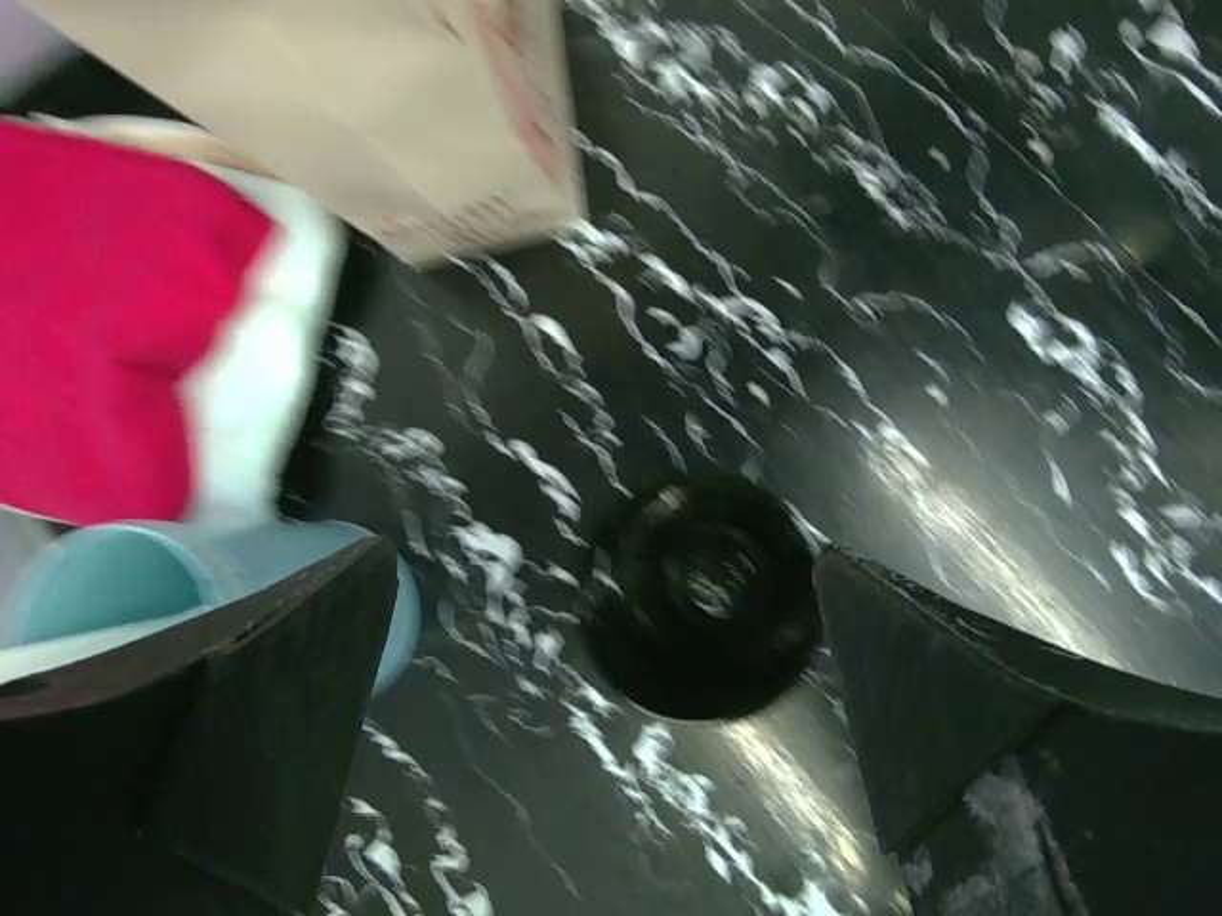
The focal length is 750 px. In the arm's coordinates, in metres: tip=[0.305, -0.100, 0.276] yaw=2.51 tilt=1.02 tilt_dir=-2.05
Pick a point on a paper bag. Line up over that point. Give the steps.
Paper bag: pixel (417, 113)
Where the gripper would land: (719, 565)
Error right in the picture ≈ -0.106 m
Error up in the picture ≈ 0.177 m
Picture right, in the arm's axes = (cos(yaw), sin(yaw)) = (cos(2.51), sin(2.51)) = (-0.807, 0.590)
Picture up, in the arm's axes = (-sin(yaw), cos(yaw)) = (-0.590, -0.807)
Move = error right × picture right + error up × picture up = -0.106 × (-0.807, 0.590) + 0.177 × (-0.590, -0.807) = (-0.019, -0.205) m
Goal = tip + move = (0.305, -0.100) + (-0.019, -0.205) = (0.286, -0.305) m
Distance to move = √((-0.019)² + (-0.205)²) = 0.206 m
Lined up to begin with (within 0.02 m)? 0.206 ≥ 0.02, so no
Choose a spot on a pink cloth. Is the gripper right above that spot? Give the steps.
Pink cloth: pixel (128, 249)
Where the gripper would land: (719, 565)
Error right in the picture ≈ -0.325 m
Error up in the picture ≈ 0.173 m
Picture right, in the arm's axes = (cos(yaw), sin(yaw)) = (cos(2.51), sin(2.51)) = (-0.807, 0.590)
Picture up, in the arm's axes = (-sin(yaw), cos(yaw)) = (-0.590, -0.807)
Move = error right × picture right + error up × picture up = -0.325 × (-0.807, 0.590) + 0.173 × (-0.590, -0.807) = (0.160, -0.331) m
Goal = tip + move = (0.305, -0.100) + (0.160, -0.331) = (0.465, -0.431) m
Distance to move = √(0.160² + (-0.331)²) = 0.368 m
Lined up (within 0.02 m)? 0.368 ≥ 0.02, so no
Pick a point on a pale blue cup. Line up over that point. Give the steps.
Pale blue cup: pixel (117, 582)
Where the gripper would land: (719, 565)
Error right in the picture ≈ -0.271 m
Error up in the picture ≈ -0.012 m
Picture right, in the arm's axes = (cos(yaw), sin(yaw)) = (cos(2.51), sin(2.51)) = (-0.807, 0.590)
Picture up, in the arm's axes = (-sin(yaw), cos(yaw)) = (-0.590, -0.807)
Move = error right × picture right + error up × picture up = -0.271 × (-0.807, 0.590) + (-0.012) × (-0.590, -0.807) = (0.226, -0.150) m
Goal = tip + move = (0.305, -0.100) + (0.226, -0.150) = (0.531, -0.250) m
Distance to move = √(0.226² + (-0.150)²) = 0.271 m
Lined up to begin with (within 0.02 m)? 0.271 ≥ 0.02, so no
